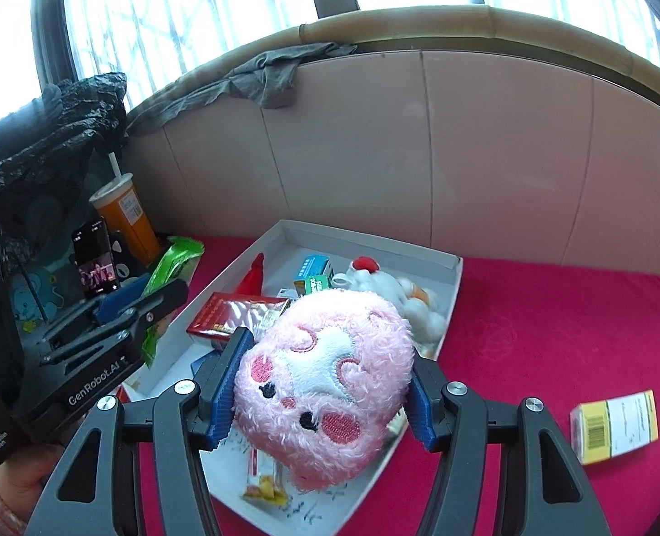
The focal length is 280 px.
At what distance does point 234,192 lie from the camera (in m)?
0.41

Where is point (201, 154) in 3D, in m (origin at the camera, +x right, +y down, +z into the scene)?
(-0.198, -0.176, 0.376)

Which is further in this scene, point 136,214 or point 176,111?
point 136,214

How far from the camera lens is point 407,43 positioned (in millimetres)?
225

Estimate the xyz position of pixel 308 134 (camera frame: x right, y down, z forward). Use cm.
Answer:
(-2.5, -16.0, 31.0)

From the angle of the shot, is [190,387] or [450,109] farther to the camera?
[450,109]

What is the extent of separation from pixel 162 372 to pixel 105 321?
144 millimetres

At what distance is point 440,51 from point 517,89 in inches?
3.42

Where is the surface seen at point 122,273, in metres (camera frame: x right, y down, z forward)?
(-0.308, 0.008, 0.333)

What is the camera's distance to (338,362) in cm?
8.0

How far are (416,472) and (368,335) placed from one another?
0.17m

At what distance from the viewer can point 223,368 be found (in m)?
0.08

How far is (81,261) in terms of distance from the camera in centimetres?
28.8

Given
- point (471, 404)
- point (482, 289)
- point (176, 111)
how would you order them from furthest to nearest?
1. point (176, 111)
2. point (482, 289)
3. point (471, 404)

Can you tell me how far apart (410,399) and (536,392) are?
0.21 meters

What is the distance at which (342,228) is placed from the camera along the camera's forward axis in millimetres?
387

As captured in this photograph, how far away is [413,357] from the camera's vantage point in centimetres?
9.2

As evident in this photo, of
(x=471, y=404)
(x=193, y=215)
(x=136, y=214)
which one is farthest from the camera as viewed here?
(x=193, y=215)

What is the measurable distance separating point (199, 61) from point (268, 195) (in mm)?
432

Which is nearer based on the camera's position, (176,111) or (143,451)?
(143,451)

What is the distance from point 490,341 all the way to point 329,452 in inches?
9.33

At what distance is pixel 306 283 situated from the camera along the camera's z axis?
245mm

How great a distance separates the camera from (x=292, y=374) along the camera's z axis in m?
0.08
